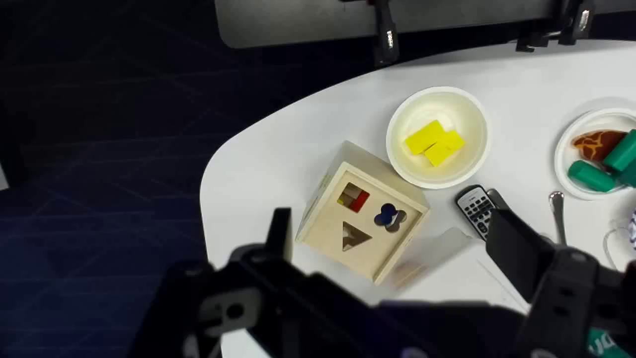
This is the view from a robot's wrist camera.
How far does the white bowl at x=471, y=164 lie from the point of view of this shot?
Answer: around 534 millimeters
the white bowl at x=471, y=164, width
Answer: around 148 millimeters
